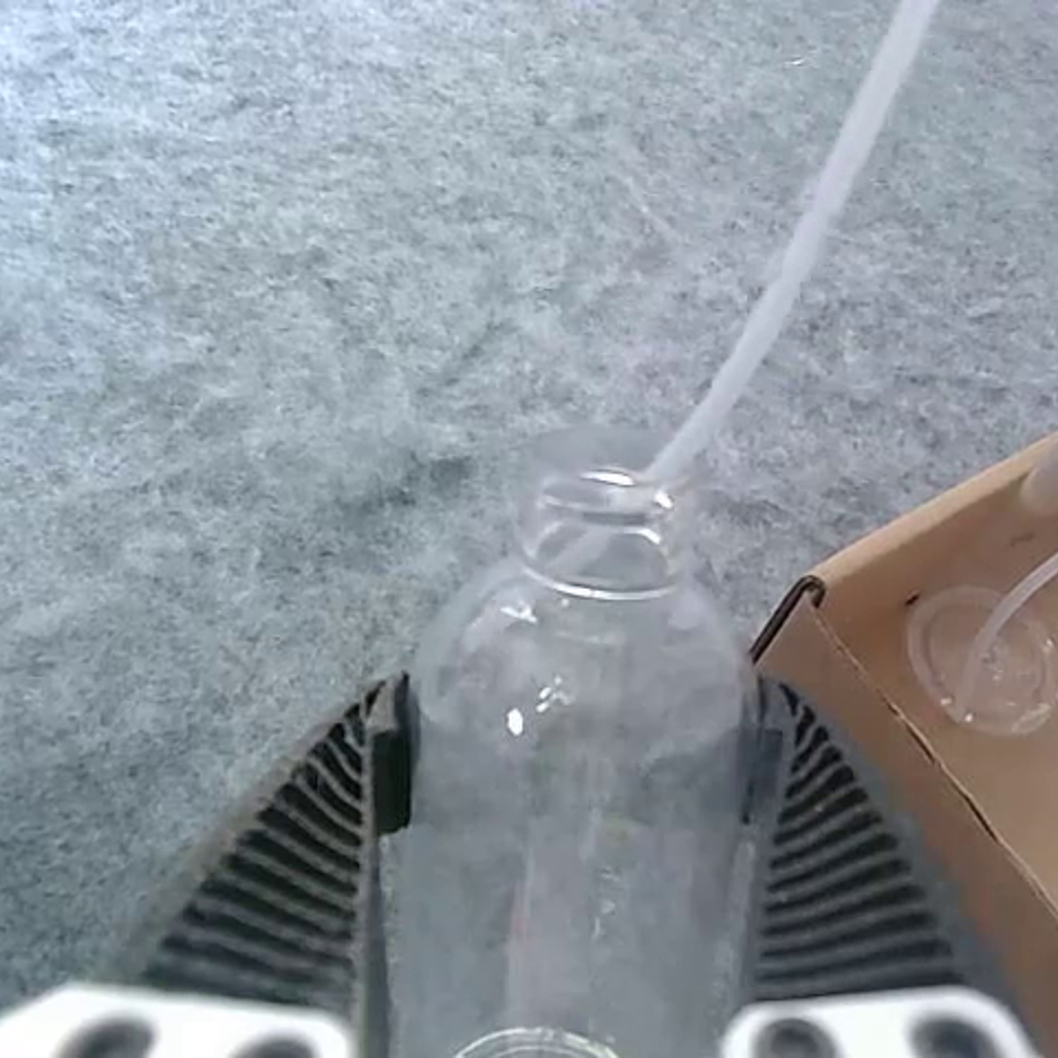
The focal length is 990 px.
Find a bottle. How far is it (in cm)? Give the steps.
Position in the image: (585, 688)
Opposite edges: (412, 737), (751, 761)
Size in pixels = sqrt((751 - 412)^2 + (761 - 737)^2) = 340 px
True size: about 4.3 cm
Distance from the camera = focal length * true size / size in pixels = 990 * 4.3 / 340 = 12.5 cm
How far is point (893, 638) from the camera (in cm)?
29.0
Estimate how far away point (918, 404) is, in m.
0.341
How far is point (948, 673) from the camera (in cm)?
27.9
